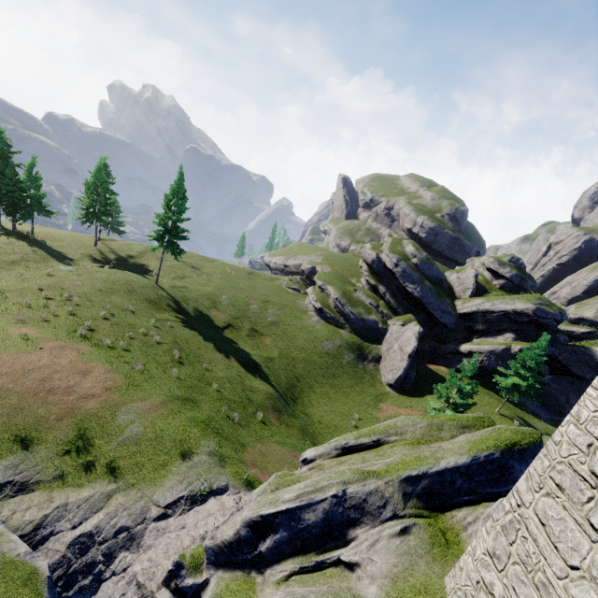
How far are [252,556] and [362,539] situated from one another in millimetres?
3672

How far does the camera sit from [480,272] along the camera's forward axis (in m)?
49.8

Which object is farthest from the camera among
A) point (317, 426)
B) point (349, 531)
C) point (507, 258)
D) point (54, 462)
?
point (507, 258)

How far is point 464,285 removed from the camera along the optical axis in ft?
151

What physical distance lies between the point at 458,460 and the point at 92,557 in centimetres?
1401

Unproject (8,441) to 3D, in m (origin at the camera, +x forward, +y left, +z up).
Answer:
(13.99, 13.58, -6.67)

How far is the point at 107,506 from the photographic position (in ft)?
42.3

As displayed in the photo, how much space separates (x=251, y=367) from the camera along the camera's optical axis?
3253 cm

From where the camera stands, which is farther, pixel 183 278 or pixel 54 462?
pixel 183 278

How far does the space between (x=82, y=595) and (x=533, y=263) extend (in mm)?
90701

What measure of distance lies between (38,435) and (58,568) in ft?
19.9

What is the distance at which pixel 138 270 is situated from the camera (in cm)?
4541

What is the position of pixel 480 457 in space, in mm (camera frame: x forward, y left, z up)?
(8375, -5090, -4436)

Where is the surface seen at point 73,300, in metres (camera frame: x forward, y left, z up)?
(28.14, 21.24, -0.13)

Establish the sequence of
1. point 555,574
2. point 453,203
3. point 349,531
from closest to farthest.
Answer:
point 555,574, point 349,531, point 453,203

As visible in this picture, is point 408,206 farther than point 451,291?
Yes

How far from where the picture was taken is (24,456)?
13.8 m

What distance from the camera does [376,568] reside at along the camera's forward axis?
7676mm

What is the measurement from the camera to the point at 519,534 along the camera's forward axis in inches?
212

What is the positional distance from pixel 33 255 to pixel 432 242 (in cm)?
6704

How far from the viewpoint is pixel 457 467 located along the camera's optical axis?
843 centimetres

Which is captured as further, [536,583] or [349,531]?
[349,531]

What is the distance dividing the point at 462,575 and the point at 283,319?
40.0 m
